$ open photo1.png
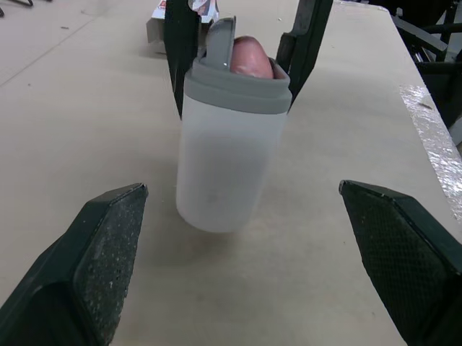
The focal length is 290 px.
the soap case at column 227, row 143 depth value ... 11.7 cm.
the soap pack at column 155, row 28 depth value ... 28.1 cm.
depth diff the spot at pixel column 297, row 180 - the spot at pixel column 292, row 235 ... 2.8 cm.
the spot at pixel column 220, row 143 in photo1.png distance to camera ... 11.7 cm.
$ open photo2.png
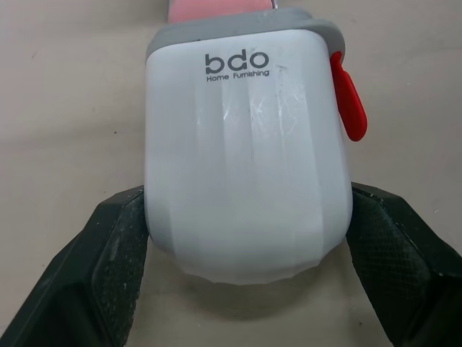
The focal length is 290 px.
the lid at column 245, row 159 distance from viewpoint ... 7.6 cm.
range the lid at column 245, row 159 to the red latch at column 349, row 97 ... 4.8 cm.
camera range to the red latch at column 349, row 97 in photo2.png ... 9.7 cm.
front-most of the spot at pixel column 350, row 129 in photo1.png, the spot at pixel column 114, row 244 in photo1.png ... The spot at pixel column 114, row 244 in photo1.png.
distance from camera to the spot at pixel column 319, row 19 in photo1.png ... 12.9 cm.
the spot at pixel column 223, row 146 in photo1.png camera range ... 11.7 cm.
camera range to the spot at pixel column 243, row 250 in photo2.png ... 7.2 cm.
